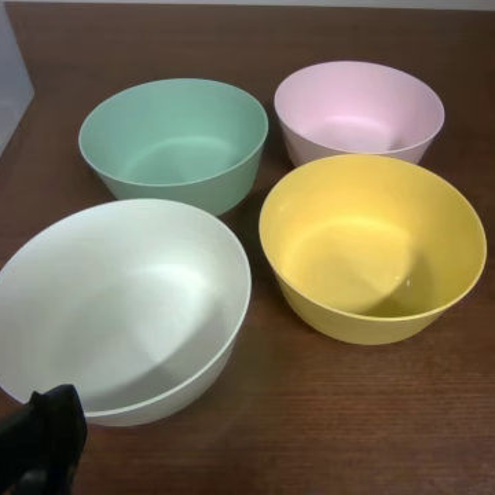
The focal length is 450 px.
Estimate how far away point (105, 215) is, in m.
0.238
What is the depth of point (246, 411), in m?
0.217
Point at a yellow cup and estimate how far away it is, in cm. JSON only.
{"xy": [374, 235], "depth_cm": 29.4}
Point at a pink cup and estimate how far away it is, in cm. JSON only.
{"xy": [355, 107], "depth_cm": 37.3}
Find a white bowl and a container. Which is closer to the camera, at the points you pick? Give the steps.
White bowl: pixel (114, 310), depth ≈ 25.0 cm
Container: pixel (172, 136), depth ≈ 34.8 cm
Compare the depths: 25.0 < 34.8
Answer: white bowl
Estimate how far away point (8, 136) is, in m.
0.349
